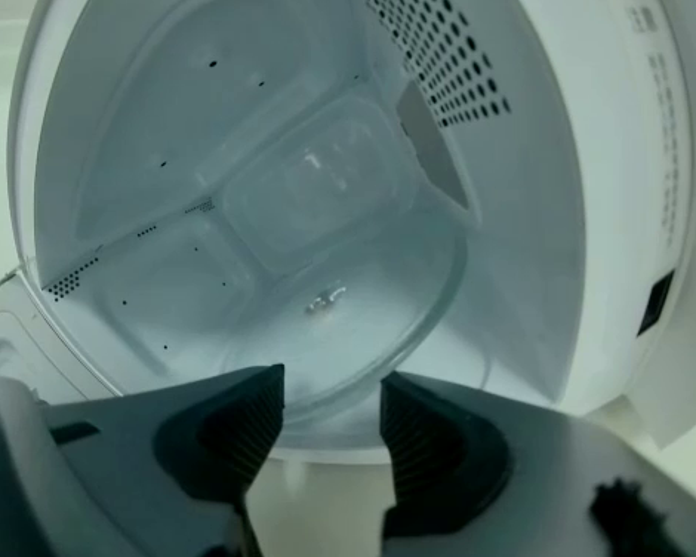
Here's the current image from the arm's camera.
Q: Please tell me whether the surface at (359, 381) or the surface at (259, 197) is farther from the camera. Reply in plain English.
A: Measured from the camera, the farther of the surface at (359, 381) and the surface at (259, 197) is the surface at (259, 197).
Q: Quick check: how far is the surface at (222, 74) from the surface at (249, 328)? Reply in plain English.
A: The surface at (249, 328) lies at a distance from the surface at (222, 74) of about 26.6cm.
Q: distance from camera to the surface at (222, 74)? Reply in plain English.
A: The camera sees the surface at (222, 74) at a depth of 9.8cm.
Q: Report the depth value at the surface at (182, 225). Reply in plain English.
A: The estimated depth of the surface at (182, 225) from the camera is 25.1cm.
